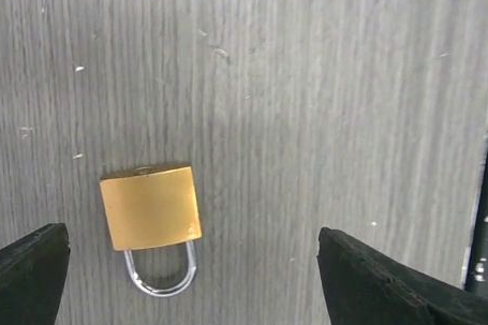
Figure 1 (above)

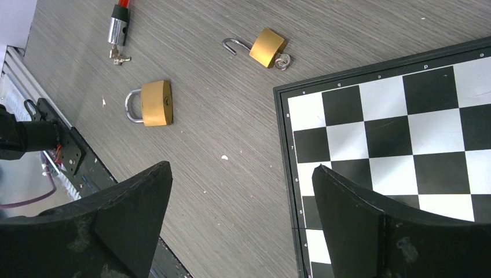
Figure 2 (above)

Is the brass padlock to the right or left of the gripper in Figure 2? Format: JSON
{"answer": "left"}
